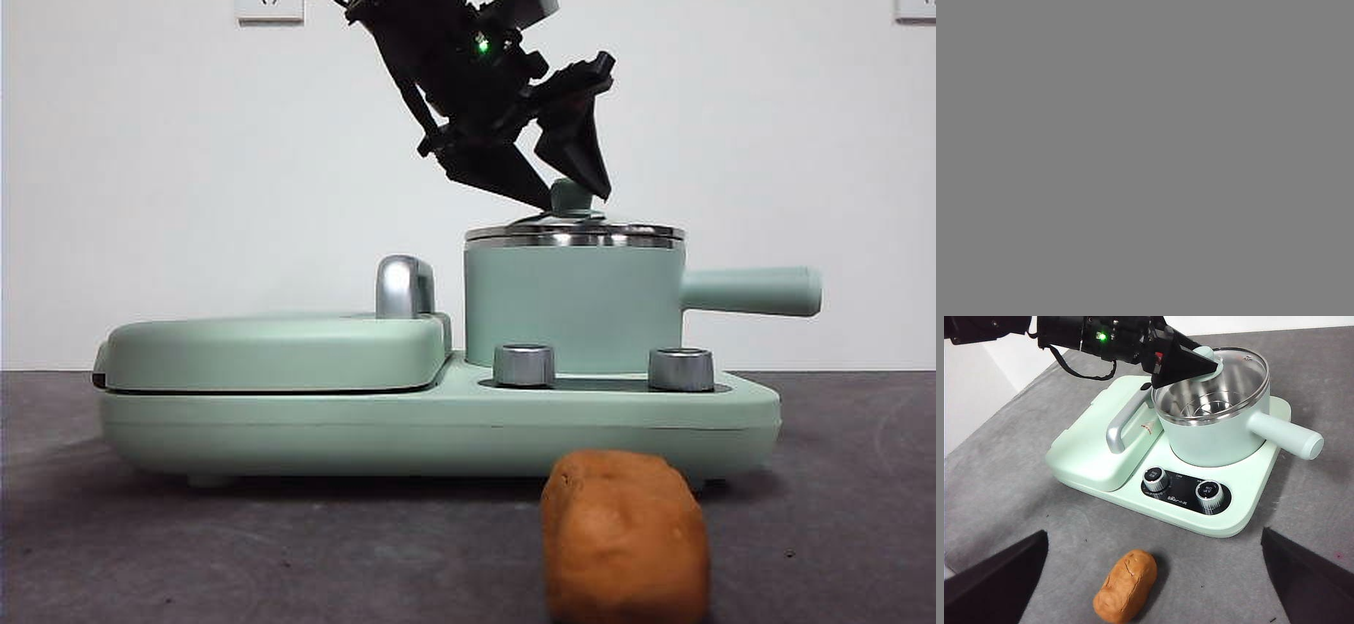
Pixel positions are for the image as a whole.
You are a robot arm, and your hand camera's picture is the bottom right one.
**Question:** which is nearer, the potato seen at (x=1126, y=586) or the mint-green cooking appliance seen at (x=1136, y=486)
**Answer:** the potato

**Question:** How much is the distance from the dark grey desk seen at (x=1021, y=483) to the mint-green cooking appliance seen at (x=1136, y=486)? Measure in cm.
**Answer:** about 32.0 centimeters

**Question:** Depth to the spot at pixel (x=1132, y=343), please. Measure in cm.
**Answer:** about 33.4 centimeters

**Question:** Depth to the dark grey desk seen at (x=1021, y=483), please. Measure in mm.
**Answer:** about 619 millimeters

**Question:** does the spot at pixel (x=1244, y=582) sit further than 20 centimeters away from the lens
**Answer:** yes

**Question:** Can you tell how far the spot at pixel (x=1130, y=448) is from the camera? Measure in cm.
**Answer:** about 44.4 centimeters

